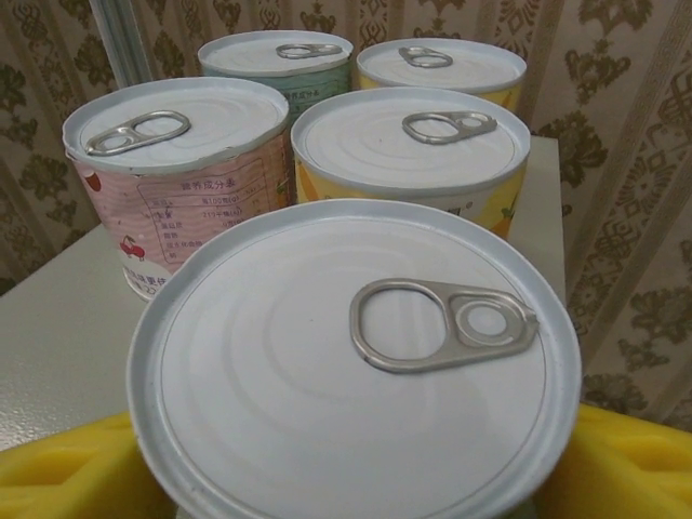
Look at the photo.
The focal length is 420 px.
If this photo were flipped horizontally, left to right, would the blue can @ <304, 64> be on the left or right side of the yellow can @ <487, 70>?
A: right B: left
A
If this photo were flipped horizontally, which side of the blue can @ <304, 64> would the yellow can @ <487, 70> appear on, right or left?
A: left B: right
A
